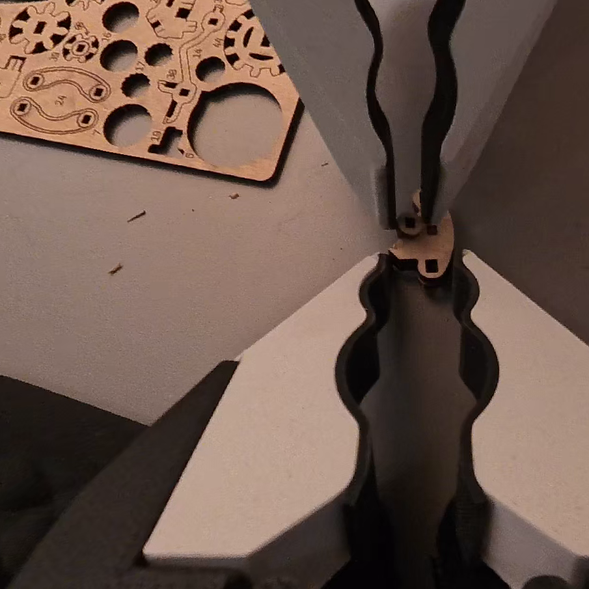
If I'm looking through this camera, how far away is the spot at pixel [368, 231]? 15.9 cm.
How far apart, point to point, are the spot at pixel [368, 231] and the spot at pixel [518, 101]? 6.5 cm.
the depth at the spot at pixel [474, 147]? 12.3 cm.
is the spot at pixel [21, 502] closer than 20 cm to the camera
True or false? True.
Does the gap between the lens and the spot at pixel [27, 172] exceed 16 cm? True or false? True.
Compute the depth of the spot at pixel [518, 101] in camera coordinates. 15.7 cm.
